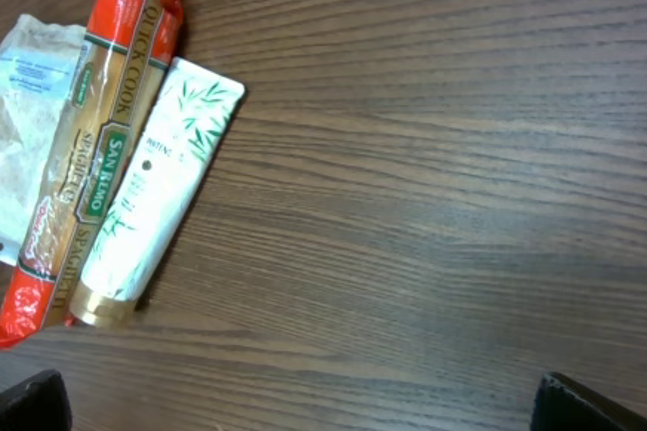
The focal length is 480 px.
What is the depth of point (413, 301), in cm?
30.8
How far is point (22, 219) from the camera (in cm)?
42.8
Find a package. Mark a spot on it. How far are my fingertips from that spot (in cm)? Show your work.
Where the fingertips would meet: at (296, 399), depth ~ 9.5 cm
Package: at (135, 19), depth ~ 33.4 cm
Forward = object depth - fingertip depth = 33.4 - 9.5 = 23.9 cm
Right of the fingertips ~ -11.3 cm
Down from the fingertips ~ -17.7 cm
Straight-line distance = sqrt(forward**2 + right**2 + down**2) = sqrt(23.9**2 + (-11.3)**2 + (-17.7)**2) = 31.8 cm
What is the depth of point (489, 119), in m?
0.288
